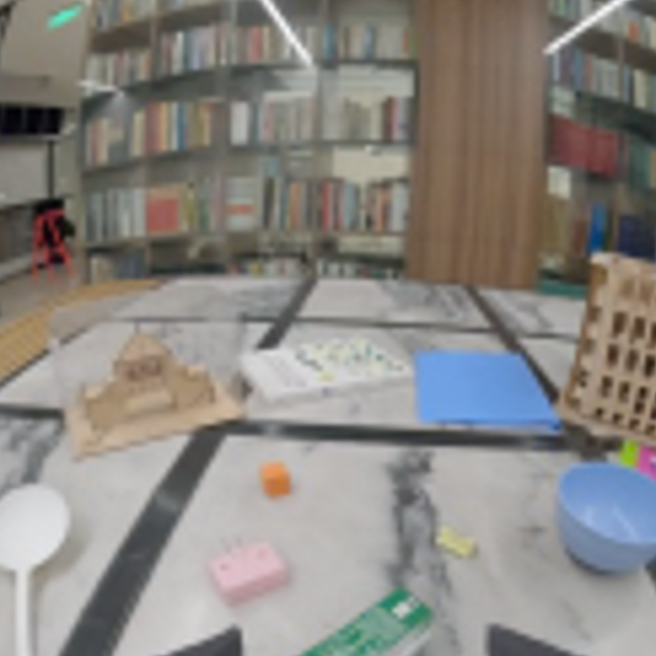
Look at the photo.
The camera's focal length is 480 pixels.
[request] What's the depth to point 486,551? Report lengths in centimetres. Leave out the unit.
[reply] 42.9
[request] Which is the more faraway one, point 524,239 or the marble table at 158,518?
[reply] point 524,239
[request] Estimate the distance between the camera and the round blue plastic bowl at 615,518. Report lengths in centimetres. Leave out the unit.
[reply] 43.5
